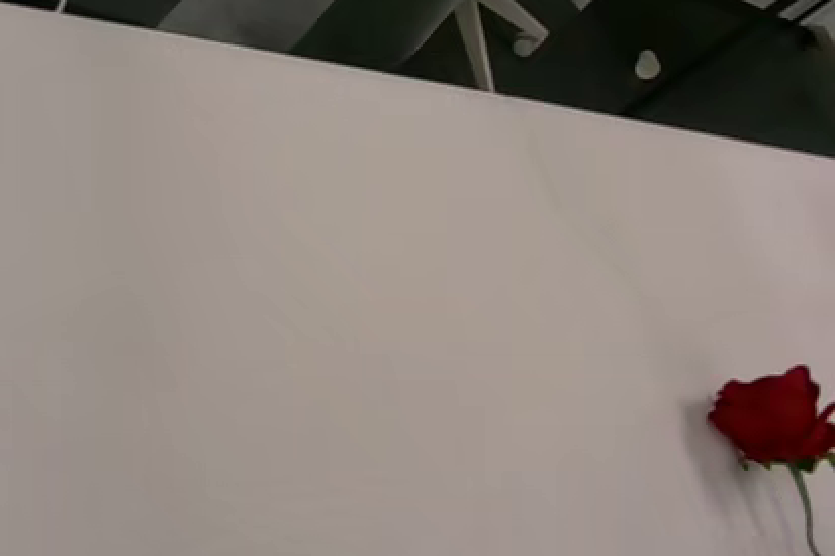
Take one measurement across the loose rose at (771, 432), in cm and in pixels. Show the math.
True size ≈ 6.3 cm
Opposite edges: (771, 377), (771, 464)
Size in pixels = 464 − 377 = 87 px
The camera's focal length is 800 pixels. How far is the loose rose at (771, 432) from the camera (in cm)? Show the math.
Distance = focal length × true size / size in pixels = 800 × 6.3 / 87 = 57.9 cm
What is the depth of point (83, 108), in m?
0.441
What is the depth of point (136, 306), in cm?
40.1
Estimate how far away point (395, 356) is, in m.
0.476
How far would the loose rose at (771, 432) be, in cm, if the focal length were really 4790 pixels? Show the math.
Distance = focal length × true size / size in pixels = 4790 × 6.3 / 87 = 346.9 cm
